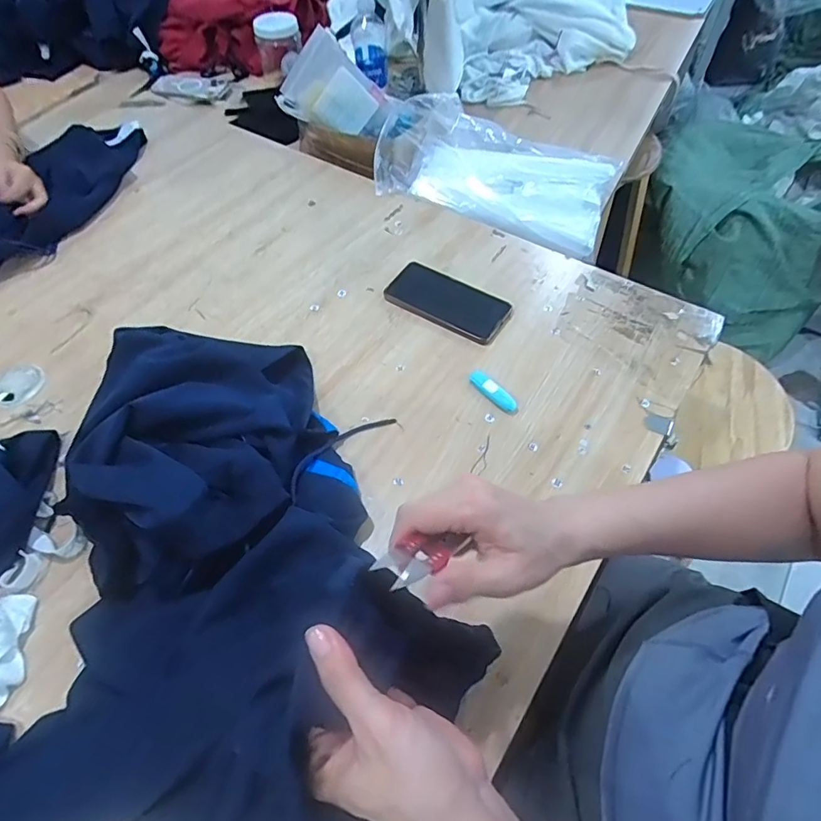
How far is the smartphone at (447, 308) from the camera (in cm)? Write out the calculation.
Edge pixels: (394, 279), (502, 327)
Real size parallel to the image plane ≈ 16.5 cm
Size in pixels = √((502 − 394)² + (327 − 279)²) = 118 px
Focal length ≈ 500 px
Distance from the camera = focal length × real size ÷ size in pixels = 500 × 16.5 ÷ 118 = 69.9 cm
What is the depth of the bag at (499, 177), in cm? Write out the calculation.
Edge pixels: (379, 133), (605, 205)
Real size parallel to the image plane ≈ 39.8 cm
Size in pixels = √((605 − 379)² + (205 − 133)²) = 237 px
Distance from the camera = focal length × real size ÷ size in pixels = 500 × 39.8 ÷ 237 = 84.0 cm
